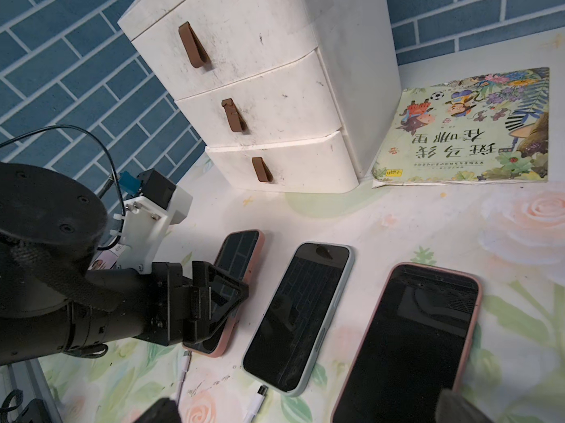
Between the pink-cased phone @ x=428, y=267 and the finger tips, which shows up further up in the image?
the pink-cased phone @ x=428, y=267
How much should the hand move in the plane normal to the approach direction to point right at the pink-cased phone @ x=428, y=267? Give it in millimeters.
112 mm to the right, then 34 mm down
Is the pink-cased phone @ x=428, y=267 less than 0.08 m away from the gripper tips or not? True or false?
false
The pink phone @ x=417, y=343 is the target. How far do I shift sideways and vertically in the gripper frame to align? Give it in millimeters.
90 mm to the right, then 68 mm down
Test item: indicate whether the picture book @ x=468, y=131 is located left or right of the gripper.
right
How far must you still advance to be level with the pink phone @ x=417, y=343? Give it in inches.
3.9 in
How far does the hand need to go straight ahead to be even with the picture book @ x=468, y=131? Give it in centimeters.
29.0 cm
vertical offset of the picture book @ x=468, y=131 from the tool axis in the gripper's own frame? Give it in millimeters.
61 mm up
